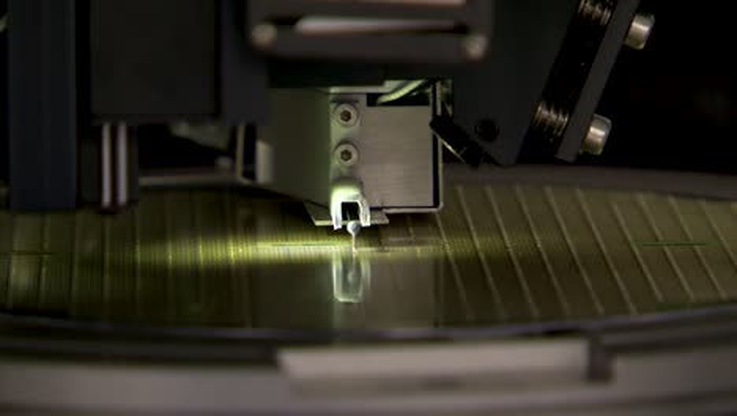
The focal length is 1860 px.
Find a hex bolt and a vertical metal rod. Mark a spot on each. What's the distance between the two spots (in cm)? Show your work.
Hex bolt: at (561, 123), depth ≈ 43.6 cm
Vertical metal rod: at (106, 167), depth ≈ 40.6 cm
Gap in the image plane ≈ 10.3 cm
Depth gap = 43.6 - 40.6 = 3.0 cm
Distance = √(gap in the image plane² + depth gap²) = √(10.3² + 3.0²) = 10.7 cm
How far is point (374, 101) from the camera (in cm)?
47.4
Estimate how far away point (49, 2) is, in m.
0.392
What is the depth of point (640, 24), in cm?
44.0
